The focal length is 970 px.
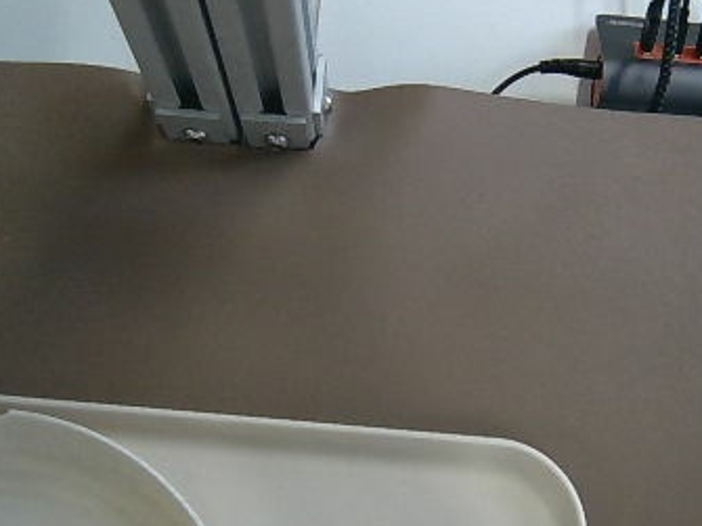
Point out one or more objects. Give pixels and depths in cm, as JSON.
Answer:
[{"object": "tray", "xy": [380, 483], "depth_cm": 36.5}]

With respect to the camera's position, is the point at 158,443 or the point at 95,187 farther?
the point at 95,187

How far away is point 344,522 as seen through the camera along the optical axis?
14.17 inches

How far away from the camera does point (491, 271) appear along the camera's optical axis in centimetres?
39.5

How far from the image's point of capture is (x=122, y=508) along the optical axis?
1.147 ft

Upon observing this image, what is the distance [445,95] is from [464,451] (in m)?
0.157

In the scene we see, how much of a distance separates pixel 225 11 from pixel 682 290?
0.208 metres

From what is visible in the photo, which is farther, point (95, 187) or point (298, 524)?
point (95, 187)

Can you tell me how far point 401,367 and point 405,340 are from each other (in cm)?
1.1

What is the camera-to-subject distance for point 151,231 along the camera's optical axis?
15.96 inches

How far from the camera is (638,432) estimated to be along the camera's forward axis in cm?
37.0

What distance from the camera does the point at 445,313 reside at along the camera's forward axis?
389 mm

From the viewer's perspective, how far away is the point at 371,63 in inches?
20.83

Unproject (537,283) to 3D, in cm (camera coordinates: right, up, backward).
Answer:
(7.6, -0.8, -39.3)

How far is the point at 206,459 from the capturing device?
0.370 metres

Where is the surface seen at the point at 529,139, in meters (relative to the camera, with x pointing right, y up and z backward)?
(0.076, 0.053, -0.416)

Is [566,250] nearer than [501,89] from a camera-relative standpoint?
Yes

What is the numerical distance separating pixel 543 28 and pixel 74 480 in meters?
0.345
